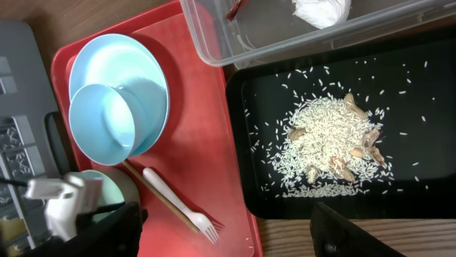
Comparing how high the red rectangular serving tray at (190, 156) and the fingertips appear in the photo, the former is higher.
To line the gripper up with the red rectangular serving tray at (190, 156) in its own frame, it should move 0.054 metres left and 0.112 metres down.
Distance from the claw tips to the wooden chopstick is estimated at 0.319 metres.
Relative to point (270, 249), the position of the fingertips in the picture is higher.
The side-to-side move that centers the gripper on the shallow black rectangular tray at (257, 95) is 0.040 metres right.
